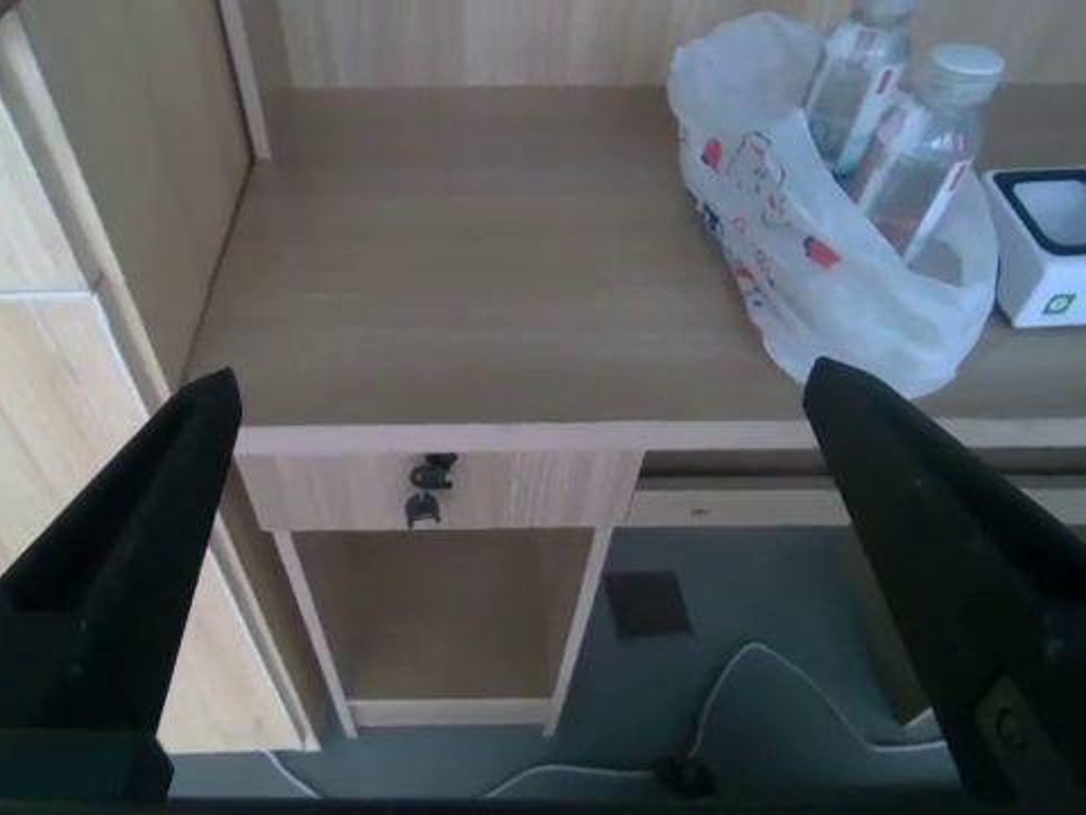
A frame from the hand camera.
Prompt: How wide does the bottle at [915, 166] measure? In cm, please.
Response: It's about 5.5 centimeters across.

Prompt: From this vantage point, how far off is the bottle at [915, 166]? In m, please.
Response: Depth: 0.417 meters.

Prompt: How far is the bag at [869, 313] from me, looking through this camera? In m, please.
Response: Close to 0.430 meters.

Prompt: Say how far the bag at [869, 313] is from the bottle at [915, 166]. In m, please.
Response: Looks like 0.085 meters.

